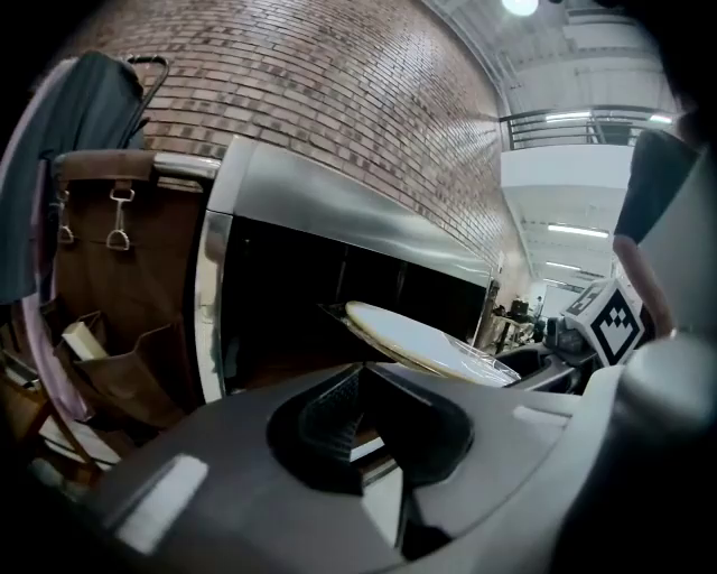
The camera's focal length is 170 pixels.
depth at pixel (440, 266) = 32.9 centimetres
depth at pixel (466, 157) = 122.2 centimetres
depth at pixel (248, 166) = 12.5 centimetres
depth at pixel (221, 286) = 13.3 centimetres
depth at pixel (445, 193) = 112.7 centimetres
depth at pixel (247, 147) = 11.9 centimetres
